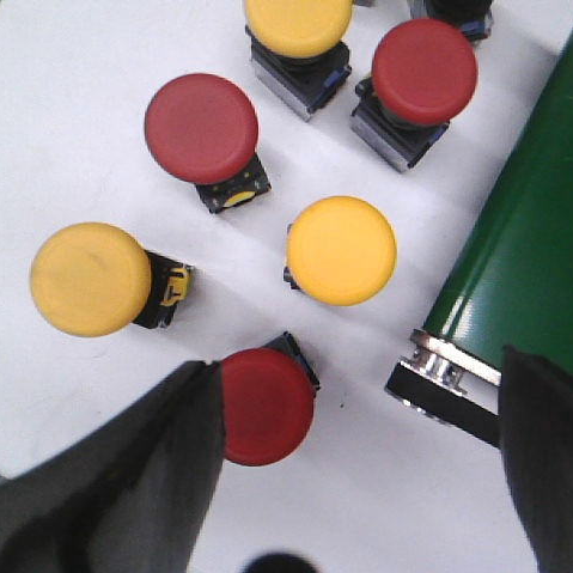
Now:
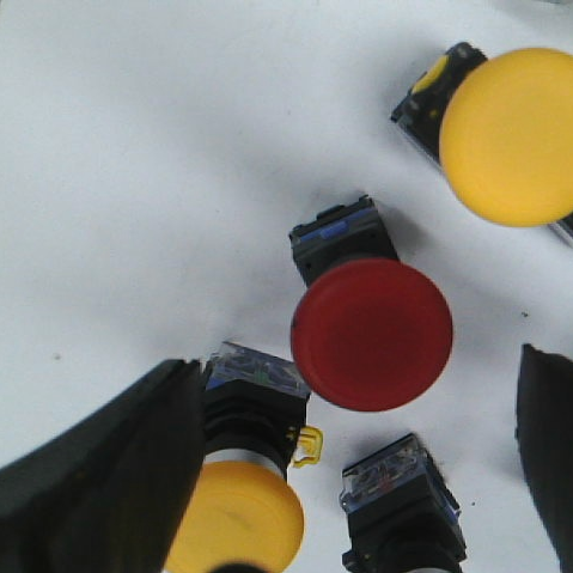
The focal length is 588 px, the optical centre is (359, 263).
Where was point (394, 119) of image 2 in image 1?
[252, 60]
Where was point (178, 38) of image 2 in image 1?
[113, 23]
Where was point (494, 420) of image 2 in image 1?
[354, 322]
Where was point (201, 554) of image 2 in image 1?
[65, 290]
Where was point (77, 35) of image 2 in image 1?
[46, 20]
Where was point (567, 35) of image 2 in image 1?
[378, 26]
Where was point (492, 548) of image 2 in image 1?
[363, 456]
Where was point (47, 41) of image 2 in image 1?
[26, 23]
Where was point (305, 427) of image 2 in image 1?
[176, 268]
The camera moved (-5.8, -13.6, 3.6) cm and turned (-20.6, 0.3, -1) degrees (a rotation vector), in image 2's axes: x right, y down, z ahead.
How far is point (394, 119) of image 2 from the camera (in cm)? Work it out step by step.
In image 1: (252, 60)
Lens distortion: small
Without the rotation = (252, 60) rotated by (20.6, -0.3, 1) degrees = (230, -227)
Disparity in y = -227 - 119 = -346 px
Pixels from centre = -227 - 263 = -490 px
Depth = (focal length × move down - pixels from centre × move ahead) / disparity = (588 × (-13.6) - (-490) × 3.6) / (-346) = (-7996.8 - (-1764)) / (-346) = -6232.8 / (-346) = 18.0 cm
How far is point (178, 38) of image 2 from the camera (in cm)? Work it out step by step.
In image 1: (113, 23)
Lens distortion: small
Without the rotation = (113, 23) rotated by (20.6, -0.3, 1) degrees = (51, -289)
Disparity in y = -289 - 38 = -327 px
Pixels from centre = -289 - 263 = -552 px
Depth = (focal length × move down - pixels from centre × move ahead) / disparity = (588 × (-13.6) - (-552) × 3.6) / (-327) = (-7996.8 - (-1987.2)) / (-327) = -6009.6 / (-327) = 18.4 cm
